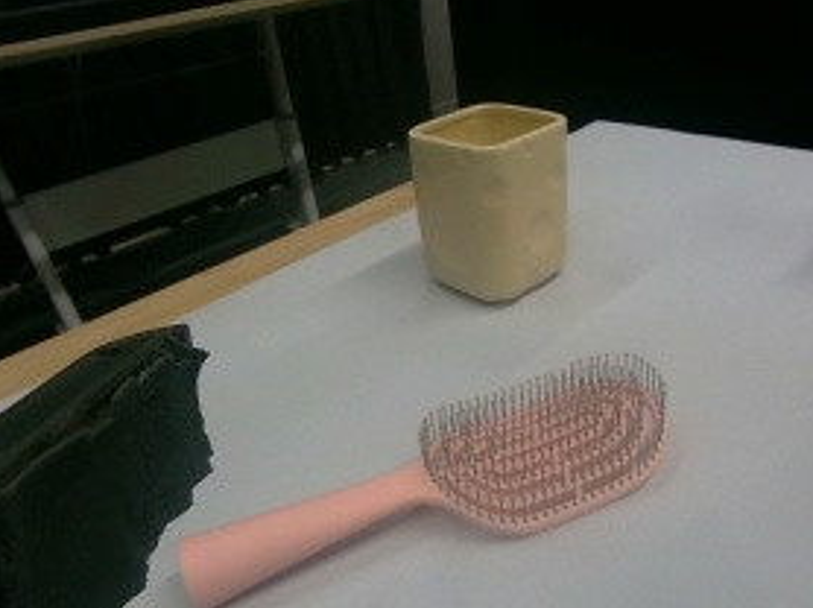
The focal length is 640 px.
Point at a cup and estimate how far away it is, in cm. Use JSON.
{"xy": [492, 200], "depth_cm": 38.5}
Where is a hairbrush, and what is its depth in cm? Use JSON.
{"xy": [522, 454], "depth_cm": 29.7}
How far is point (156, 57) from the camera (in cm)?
172.9
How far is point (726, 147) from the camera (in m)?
0.645
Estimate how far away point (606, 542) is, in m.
0.268
